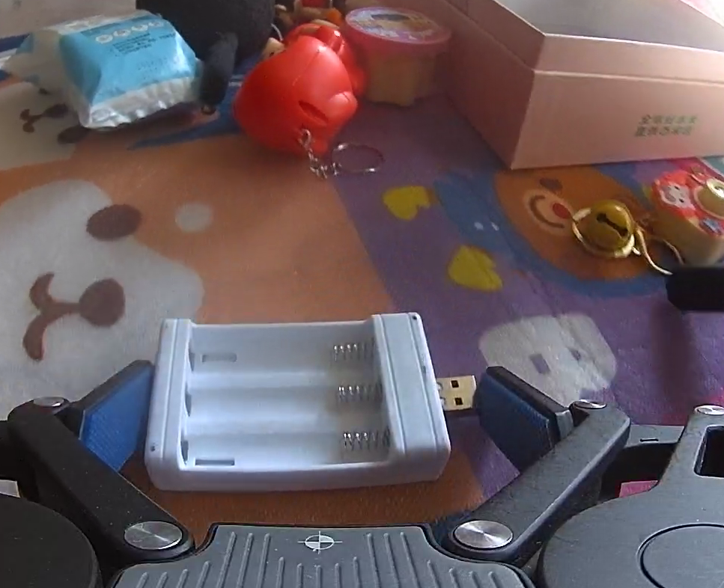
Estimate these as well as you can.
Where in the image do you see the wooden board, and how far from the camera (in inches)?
I don't see a wooden board.
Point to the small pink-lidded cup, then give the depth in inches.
(x=394, y=46), 9.8 inches
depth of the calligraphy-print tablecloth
I can't tell, because I don't see any calligraphy-print tablecloth.
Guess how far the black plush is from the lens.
about 10.2 inches
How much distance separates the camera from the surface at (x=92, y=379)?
about 6.2 inches
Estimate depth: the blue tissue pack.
about 8.6 inches
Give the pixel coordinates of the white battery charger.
(x=296, y=405)
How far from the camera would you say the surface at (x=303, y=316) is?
about 7.2 inches
